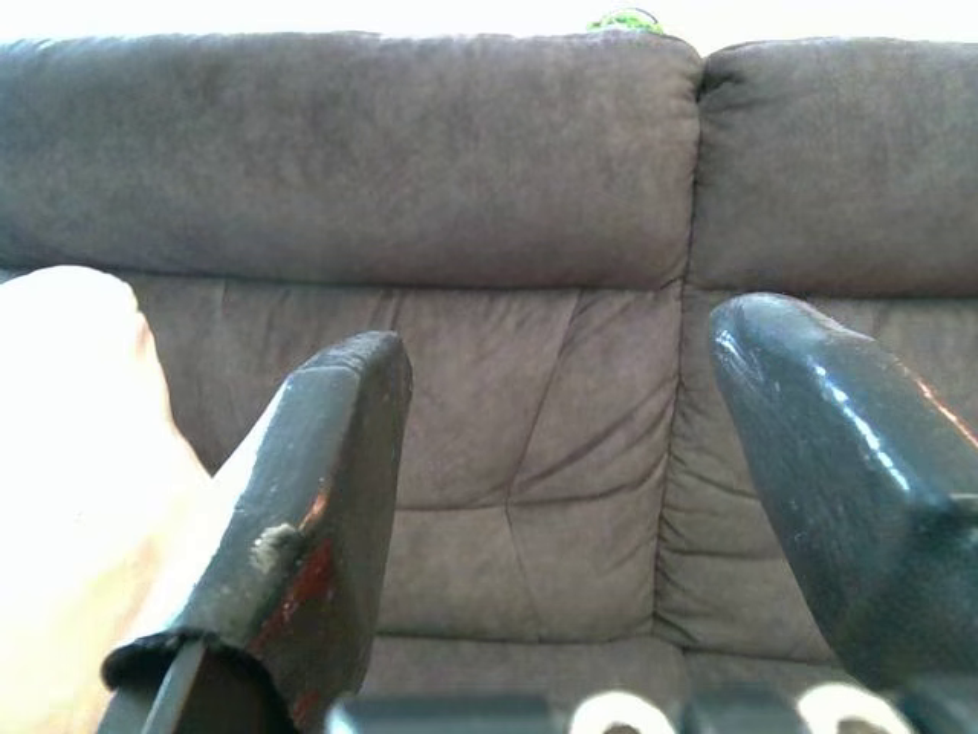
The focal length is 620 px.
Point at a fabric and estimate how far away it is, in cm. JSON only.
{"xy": [491, 161], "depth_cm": 48.0}
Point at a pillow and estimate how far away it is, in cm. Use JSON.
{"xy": [100, 473], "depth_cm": 34.3}
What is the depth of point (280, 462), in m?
0.062
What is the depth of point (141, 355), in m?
0.423
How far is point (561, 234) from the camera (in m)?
0.501
